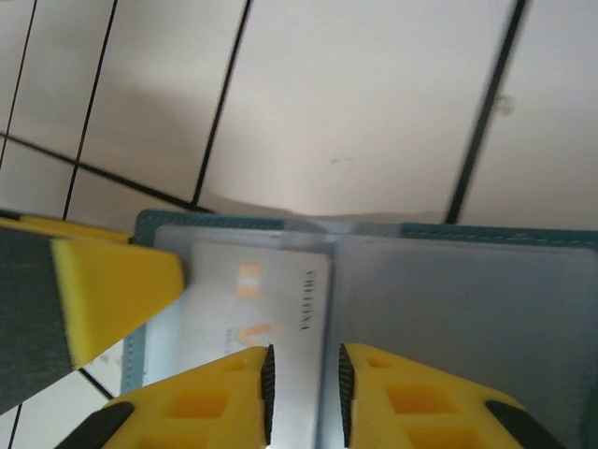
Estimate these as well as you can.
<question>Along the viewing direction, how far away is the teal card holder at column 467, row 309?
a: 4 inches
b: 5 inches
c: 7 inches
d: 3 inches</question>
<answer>a</answer>
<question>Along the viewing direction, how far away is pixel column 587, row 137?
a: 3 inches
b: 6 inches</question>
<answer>a</answer>
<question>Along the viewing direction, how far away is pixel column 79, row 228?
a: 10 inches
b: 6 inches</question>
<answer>b</answer>
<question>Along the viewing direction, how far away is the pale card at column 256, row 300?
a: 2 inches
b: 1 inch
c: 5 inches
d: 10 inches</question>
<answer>c</answer>
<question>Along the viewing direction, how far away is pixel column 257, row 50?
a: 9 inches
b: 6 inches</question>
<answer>b</answer>
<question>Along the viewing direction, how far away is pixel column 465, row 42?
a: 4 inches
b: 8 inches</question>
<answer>a</answer>
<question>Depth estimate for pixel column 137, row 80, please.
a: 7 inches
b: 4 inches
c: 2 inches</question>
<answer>a</answer>
